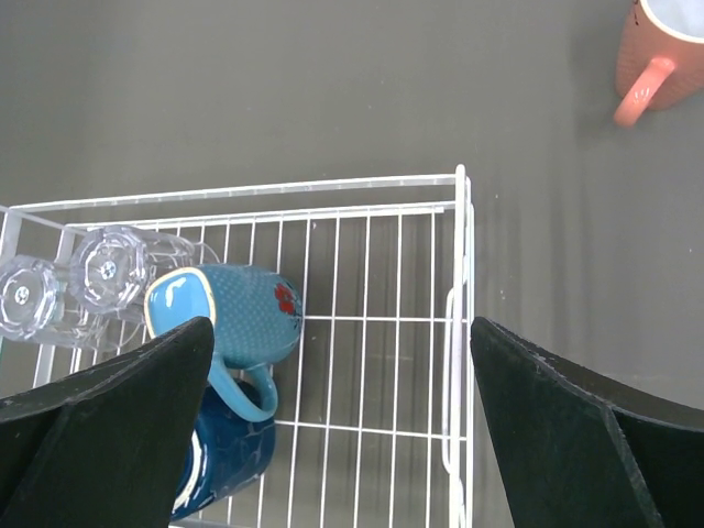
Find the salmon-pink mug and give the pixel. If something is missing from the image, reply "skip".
661,48

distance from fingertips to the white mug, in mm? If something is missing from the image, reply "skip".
skip

